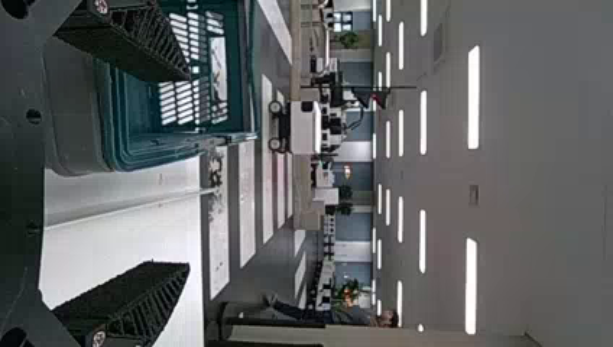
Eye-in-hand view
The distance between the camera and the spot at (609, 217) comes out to 1.96m.
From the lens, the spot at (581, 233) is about 2.18m away.
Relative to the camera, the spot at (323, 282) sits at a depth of 10.49m.
